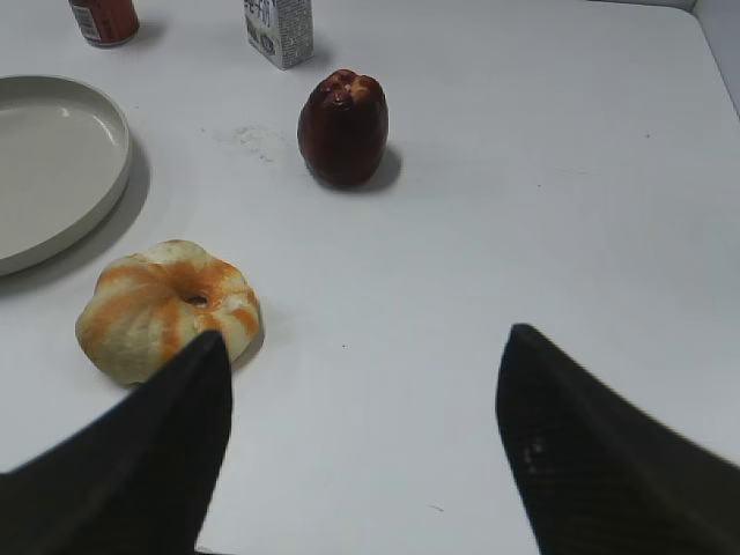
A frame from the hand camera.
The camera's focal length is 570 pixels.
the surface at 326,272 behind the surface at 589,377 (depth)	29.3 cm
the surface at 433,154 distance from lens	46.3 cm
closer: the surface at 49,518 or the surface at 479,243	the surface at 49,518
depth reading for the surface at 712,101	50.6 cm
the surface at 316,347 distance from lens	35.5 cm
